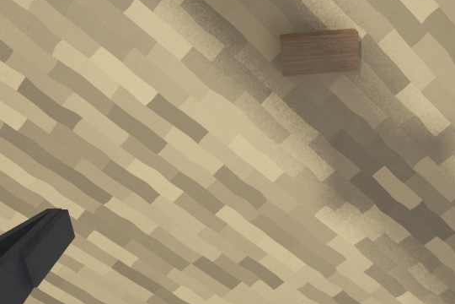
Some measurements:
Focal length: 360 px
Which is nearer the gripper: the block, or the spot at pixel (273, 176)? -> The block.
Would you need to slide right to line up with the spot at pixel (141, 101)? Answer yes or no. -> No.
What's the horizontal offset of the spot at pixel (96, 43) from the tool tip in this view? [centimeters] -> 16 cm left.
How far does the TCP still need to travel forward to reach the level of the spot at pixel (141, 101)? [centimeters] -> About 26 cm.
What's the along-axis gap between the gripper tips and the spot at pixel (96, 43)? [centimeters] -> About 26 cm.
